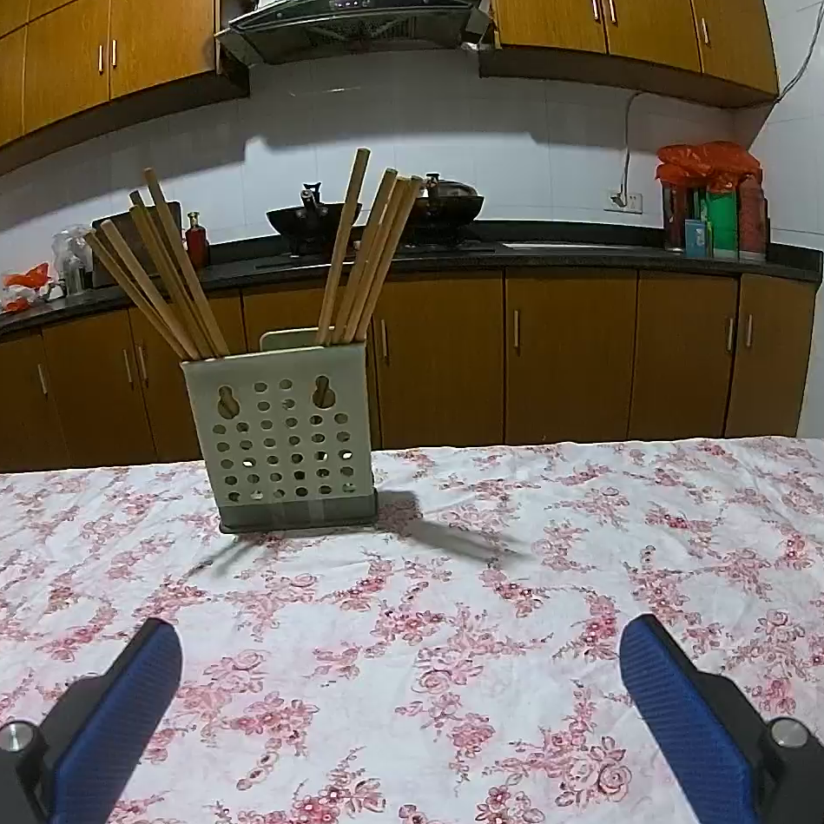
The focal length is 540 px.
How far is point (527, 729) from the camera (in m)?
0.239
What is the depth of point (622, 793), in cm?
19.6
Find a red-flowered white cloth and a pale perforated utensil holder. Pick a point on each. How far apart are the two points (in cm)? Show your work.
Red-flowered white cloth: pixel (403, 805), depth ≈ 20.5 cm
Pale perforated utensil holder: pixel (282, 425), depth ≈ 38.5 cm
Gap across the image ≈ 20.4 cm
Depth gap = 38.5 − 20.5 = 18.0 cm
Distance = √(gap across the image² + depth gap²) = √(20.4² + 18.0²) = 27.2 cm
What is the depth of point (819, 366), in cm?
147.1
